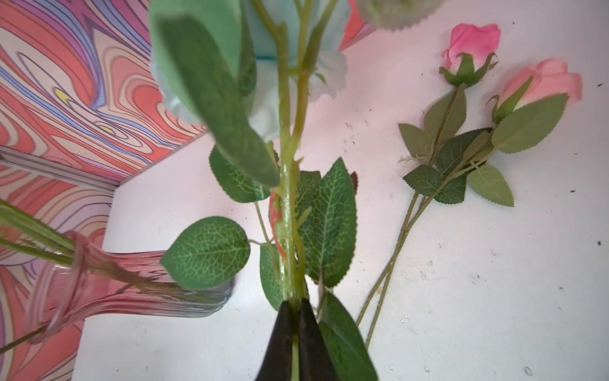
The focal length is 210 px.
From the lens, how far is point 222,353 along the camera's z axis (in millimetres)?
339

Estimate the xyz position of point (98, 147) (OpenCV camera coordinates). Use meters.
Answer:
(-0.562, -0.117, 0.620)

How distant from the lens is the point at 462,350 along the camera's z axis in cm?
20.6

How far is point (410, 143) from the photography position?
281 millimetres

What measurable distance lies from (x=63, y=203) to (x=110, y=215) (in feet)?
0.411

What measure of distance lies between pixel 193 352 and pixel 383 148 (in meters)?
0.443

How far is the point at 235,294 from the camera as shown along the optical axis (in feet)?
1.180

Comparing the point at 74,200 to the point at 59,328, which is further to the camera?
the point at 74,200

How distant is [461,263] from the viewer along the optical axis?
22.5 cm

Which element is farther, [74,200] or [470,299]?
[74,200]

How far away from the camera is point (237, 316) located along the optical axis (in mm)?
346

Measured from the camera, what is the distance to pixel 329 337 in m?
0.083

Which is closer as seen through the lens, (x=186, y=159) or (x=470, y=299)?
(x=470, y=299)

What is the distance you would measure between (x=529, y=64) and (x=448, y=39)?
0.100 meters

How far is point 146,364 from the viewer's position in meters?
0.419

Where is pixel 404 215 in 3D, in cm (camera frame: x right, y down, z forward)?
(14.0, 2.9, 26.5)
